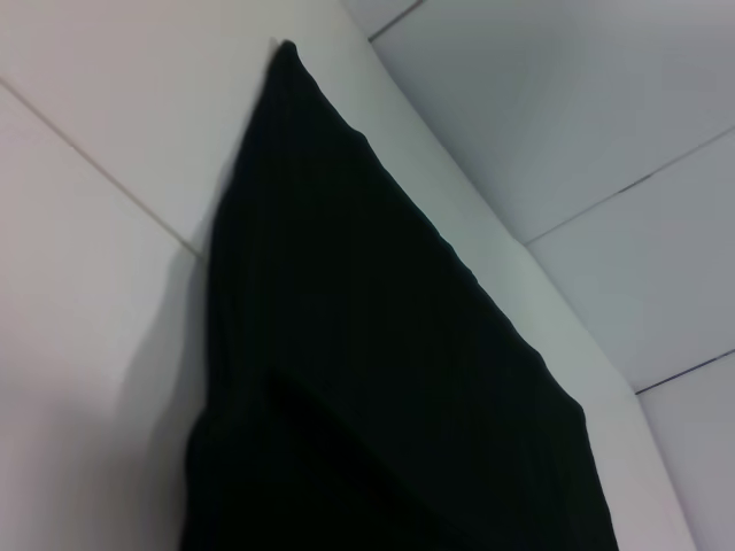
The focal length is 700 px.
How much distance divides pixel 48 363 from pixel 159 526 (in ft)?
0.215

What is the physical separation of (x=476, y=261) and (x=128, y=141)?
486 mm

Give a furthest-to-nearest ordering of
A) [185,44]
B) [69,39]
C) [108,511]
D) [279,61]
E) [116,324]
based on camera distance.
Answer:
[279,61], [185,44], [69,39], [116,324], [108,511]

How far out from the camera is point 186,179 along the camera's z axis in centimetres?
35.4

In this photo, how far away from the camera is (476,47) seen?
838 mm

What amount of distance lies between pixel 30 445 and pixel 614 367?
104.2 centimetres

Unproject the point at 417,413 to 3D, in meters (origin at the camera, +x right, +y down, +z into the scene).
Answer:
(0.036, 0.083, 0.431)

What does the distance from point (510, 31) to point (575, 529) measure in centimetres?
55.5

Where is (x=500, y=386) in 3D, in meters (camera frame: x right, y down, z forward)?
(0.118, 0.090, 0.590)

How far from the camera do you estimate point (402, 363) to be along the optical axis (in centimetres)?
44.8

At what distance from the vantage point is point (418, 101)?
0.879m

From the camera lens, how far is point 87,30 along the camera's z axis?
34.8 centimetres

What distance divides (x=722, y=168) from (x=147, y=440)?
34.70 inches

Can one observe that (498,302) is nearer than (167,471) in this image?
No

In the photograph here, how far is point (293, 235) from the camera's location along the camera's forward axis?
412 millimetres

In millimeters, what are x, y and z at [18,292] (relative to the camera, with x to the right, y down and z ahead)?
(-114, 4, 237)

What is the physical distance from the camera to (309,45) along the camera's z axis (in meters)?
0.638

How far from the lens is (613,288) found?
1035mm

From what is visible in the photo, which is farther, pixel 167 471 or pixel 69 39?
pixel 69 39

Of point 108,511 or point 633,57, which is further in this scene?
point 633,57

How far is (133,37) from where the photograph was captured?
382 mm

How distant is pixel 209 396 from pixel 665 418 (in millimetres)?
995

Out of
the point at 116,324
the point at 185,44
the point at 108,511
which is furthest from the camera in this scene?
the point at 185,44
